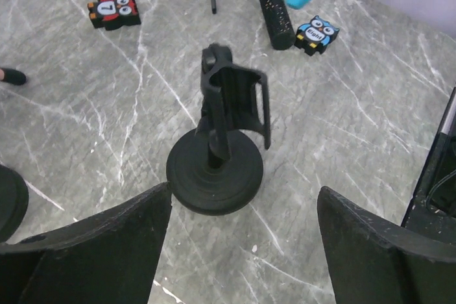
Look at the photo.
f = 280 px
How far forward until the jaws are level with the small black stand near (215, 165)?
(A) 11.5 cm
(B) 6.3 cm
(A) 11.5 cm
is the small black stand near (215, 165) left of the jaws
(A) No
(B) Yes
(B) Yes
